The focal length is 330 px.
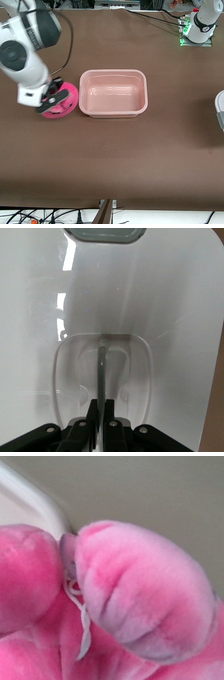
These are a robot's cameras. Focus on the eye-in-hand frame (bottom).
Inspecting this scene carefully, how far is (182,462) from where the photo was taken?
404 millimetres

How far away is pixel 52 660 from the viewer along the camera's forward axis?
0.151 meters

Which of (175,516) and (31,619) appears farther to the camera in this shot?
(175,516)

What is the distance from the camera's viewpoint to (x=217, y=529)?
41.7 cm

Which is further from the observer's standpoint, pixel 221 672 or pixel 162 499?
pixel 162 499

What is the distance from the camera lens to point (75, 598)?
15.8 centimetres

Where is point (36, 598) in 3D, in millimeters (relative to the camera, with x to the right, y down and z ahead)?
(-35, 14, 152)

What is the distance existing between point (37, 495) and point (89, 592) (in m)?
0.300

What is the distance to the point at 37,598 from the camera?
0.152 m

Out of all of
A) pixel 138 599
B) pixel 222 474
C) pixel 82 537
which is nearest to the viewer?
pixel 138 599

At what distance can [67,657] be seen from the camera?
0.149 meters

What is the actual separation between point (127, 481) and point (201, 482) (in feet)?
0.294

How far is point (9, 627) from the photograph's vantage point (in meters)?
0.145

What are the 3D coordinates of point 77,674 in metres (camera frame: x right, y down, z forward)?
(-0.015, 0.048, 0.144)

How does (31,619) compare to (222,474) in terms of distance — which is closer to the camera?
(31,619)

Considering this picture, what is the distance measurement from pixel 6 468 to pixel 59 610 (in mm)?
306

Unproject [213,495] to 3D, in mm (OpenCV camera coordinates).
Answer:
(124, -88, 409)

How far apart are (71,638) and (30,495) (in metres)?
0.302

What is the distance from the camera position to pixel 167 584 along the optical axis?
142mm

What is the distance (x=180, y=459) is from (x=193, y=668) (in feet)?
0.998

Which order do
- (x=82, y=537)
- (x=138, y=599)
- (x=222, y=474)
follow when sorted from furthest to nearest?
(x=222, y=474) → (x=82, y=537) → (x=138, y=599)

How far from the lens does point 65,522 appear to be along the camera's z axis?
41.7cm

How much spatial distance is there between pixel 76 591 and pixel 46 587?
0.56 inches
